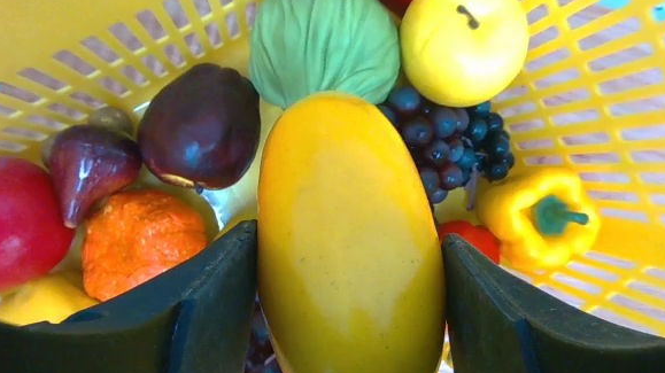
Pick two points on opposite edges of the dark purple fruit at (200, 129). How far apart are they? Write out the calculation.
Actual span ≈ 7.8 cm
Endpoints: (186, 186), (216, 66)
Span in the image = √((216 - 186)² + (186 - 66)²) = 124 px
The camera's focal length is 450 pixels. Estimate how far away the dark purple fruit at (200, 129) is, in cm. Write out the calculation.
Distance from the camera = focal length · actual span / span in the image = 450 · 7.8 / 124 = 28.3 cm
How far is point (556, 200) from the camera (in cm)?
30.4
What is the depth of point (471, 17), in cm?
25.6
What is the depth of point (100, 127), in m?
0.27
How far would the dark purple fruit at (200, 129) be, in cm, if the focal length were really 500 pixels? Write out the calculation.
Distance from the camera = focal length · actual span / span in the image = 500 · 7.8 / 124 = 31.5 cm
